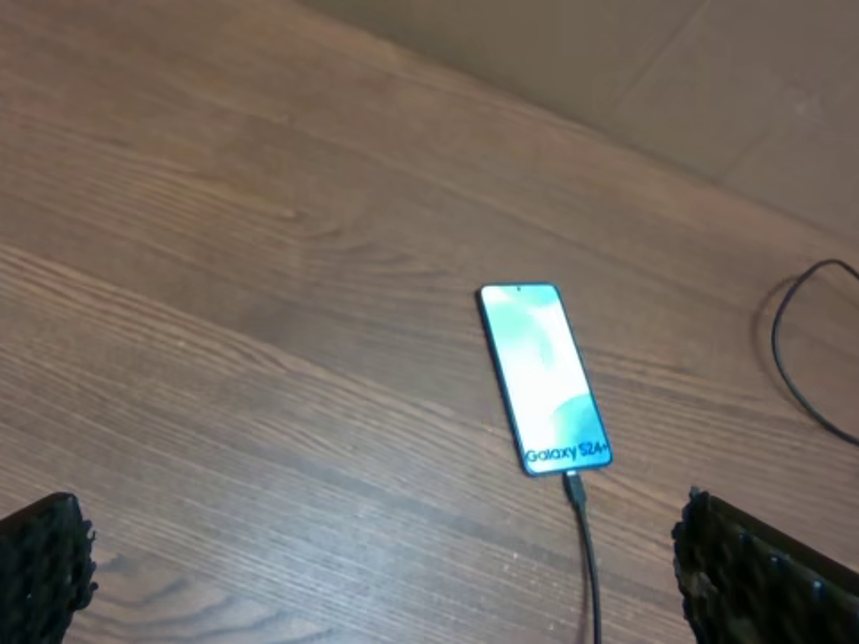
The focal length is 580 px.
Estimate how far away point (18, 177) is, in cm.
43.3
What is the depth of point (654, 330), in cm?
51.9
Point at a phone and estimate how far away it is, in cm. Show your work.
Location: (548, 394)
Opposite edges: (517, 286), (570, 469)
Span in pixels = √((570 - 517)² + (469 - 286)²) = 191 px
True span ≈ 15.3 cm
Depth = focal length × true span / span in pixels = 580 × 15.3 / 191 = 46.5 cm
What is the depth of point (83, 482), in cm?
35.3
